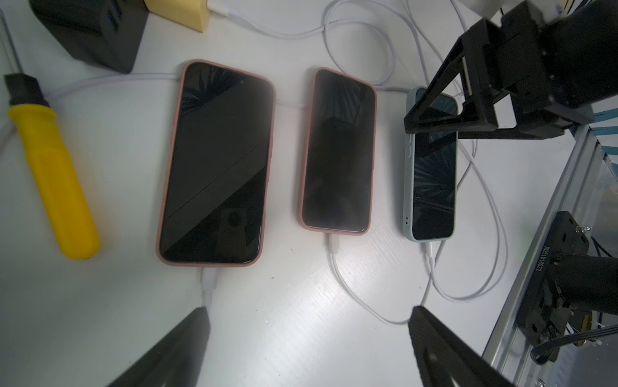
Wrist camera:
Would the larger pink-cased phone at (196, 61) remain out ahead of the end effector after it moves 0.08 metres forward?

Yes

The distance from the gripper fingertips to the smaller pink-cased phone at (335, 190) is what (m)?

About 0.122 metres

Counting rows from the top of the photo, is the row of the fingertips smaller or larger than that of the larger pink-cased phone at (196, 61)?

Larger

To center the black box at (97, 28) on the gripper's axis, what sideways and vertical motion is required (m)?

0.124 metres left; 0.111 metres up

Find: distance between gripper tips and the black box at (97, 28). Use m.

About 0.190 metres

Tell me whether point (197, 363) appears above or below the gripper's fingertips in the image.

Below

